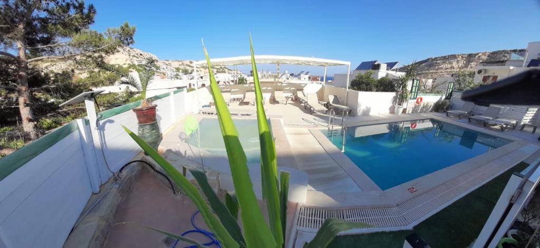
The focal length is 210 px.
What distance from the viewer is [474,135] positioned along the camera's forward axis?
8039 mm

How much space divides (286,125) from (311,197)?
488 cm

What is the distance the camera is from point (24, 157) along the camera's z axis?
1.59m

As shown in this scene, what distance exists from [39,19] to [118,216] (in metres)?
9.79

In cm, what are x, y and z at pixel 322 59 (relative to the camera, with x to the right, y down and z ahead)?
(269, -329, 1059)

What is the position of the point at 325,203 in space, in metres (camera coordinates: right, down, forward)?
(0.87, 1.25, 3.26)

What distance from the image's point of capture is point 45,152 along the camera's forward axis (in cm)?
185

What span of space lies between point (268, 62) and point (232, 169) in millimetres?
11398

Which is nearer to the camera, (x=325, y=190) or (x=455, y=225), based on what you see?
(x=455, y=225)

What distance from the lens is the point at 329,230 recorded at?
0.78 metres

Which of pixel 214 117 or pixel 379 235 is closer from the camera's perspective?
pixel 379 235

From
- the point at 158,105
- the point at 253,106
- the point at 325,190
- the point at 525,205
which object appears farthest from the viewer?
the point at 253,106

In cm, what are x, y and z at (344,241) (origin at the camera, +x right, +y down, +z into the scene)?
(96, 153, 268)

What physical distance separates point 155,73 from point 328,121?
6.78 metres

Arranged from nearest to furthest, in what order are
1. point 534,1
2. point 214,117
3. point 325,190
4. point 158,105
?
point 534,1 < point 325,190 < point 158,105 < point 214,117

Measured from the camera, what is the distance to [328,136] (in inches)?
299

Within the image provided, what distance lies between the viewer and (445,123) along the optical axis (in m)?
9.52

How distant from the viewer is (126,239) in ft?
7.33

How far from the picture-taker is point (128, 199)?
9.60ft

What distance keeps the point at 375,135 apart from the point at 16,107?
1584 centimetres

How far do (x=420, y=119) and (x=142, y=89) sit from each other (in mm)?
11478

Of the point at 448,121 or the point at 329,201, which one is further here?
the point at 448,121

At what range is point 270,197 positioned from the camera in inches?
27.9
